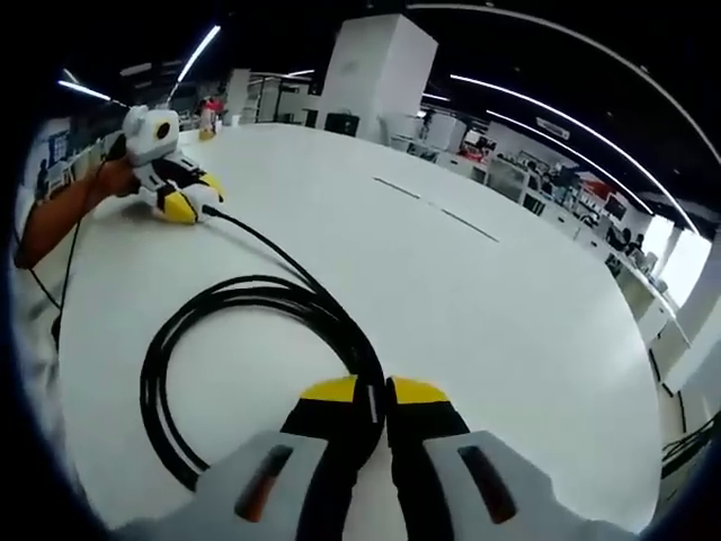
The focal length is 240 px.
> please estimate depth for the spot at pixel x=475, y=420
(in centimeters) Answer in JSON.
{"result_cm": 12}
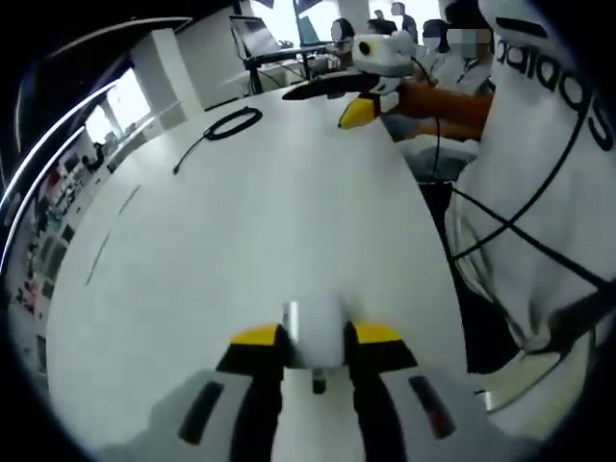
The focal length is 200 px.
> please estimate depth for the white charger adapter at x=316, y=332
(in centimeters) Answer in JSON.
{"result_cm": 9}
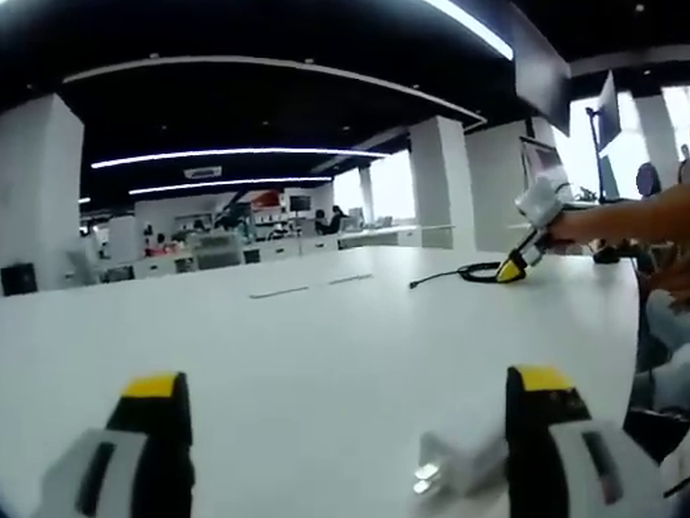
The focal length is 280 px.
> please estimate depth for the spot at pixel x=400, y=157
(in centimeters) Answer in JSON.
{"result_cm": 558}
